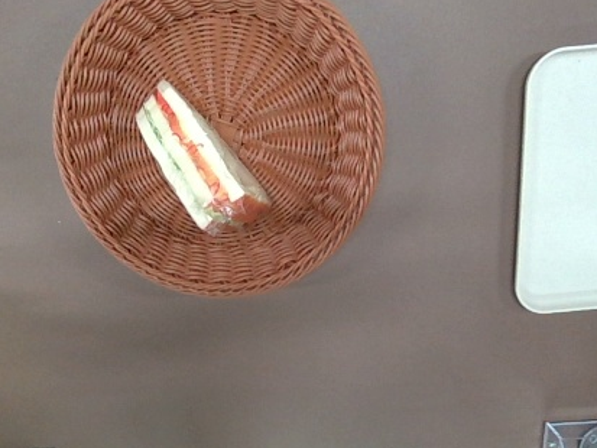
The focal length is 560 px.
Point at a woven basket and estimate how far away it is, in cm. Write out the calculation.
Position in the image: (93, 68)
Opposite edges: (54, 125), (383, 125)
Size in pixels = 383 - 54 = 329 px
True size ≈ 28.9 cm
Depth = focal length · true size / size in pixels = 560 · 28.9 / 329 = 49.2 cm
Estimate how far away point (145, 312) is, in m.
0.609
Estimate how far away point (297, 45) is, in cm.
50.7
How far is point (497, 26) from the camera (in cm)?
51.4
